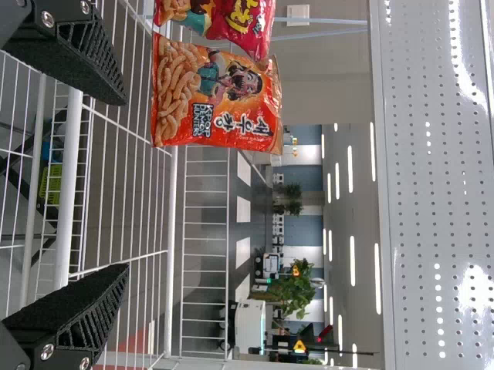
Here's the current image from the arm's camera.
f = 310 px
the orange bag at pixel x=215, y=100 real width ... 20 cm
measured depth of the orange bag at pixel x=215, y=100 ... 46 cm
